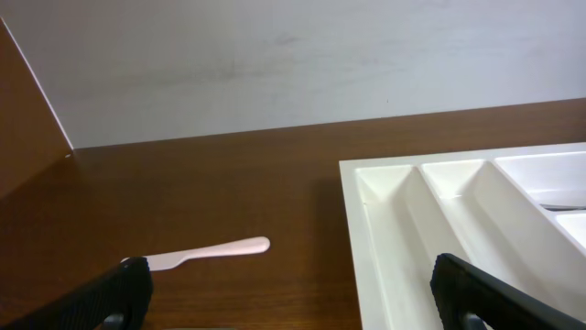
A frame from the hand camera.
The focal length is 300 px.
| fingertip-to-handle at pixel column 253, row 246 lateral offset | Left by 5 cm |
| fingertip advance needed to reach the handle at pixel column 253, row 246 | 19 cm |
